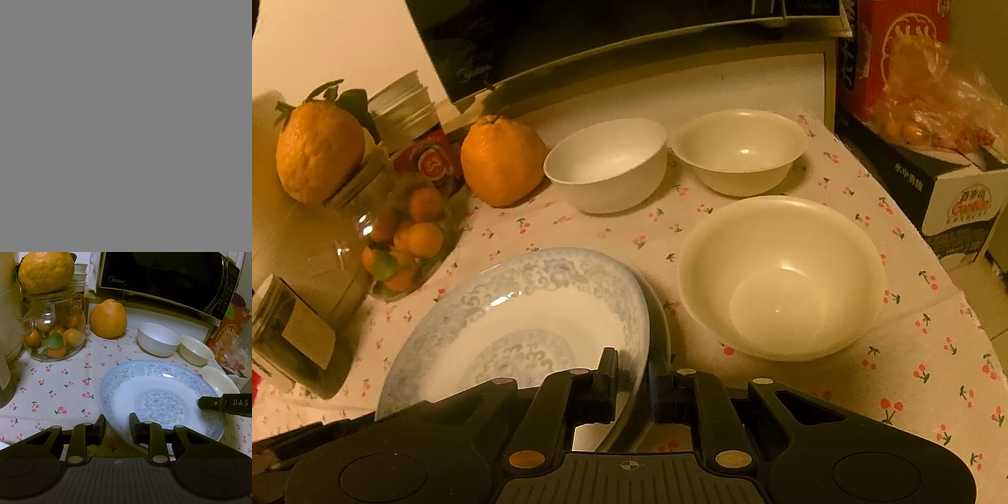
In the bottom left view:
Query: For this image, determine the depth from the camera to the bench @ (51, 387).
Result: approx. 7.2 inches
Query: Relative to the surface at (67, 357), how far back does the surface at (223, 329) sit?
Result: approx. 11.3 inches
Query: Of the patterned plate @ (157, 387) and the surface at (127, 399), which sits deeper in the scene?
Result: the patterned plate @ (157, 387)
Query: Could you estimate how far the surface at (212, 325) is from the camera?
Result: approx. 17.1 inches
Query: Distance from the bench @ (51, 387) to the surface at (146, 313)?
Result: approx. 12.8 inches
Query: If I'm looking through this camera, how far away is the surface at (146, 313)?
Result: approx. 15.0 inches
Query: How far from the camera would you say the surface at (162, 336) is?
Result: approx. 13.3 inches
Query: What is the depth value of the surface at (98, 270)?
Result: approx. 9.9 inches
